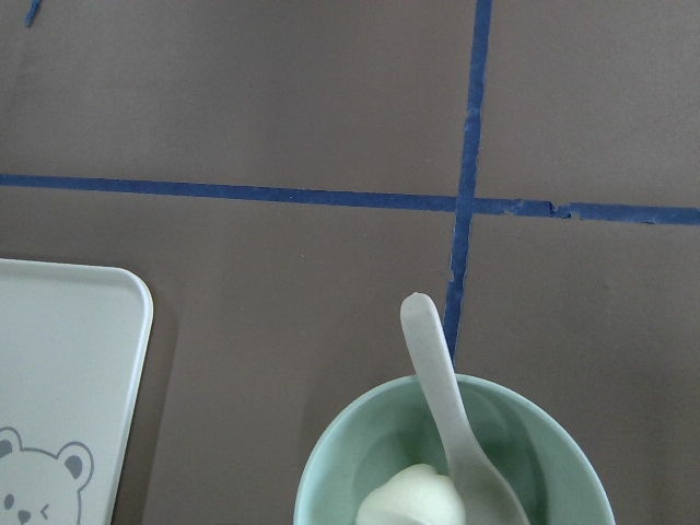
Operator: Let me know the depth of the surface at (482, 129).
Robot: Around 12.3 in
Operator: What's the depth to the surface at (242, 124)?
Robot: Around 14.3 in
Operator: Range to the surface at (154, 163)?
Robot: Around 14.9 in
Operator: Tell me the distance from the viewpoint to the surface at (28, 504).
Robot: Around 13.2 in
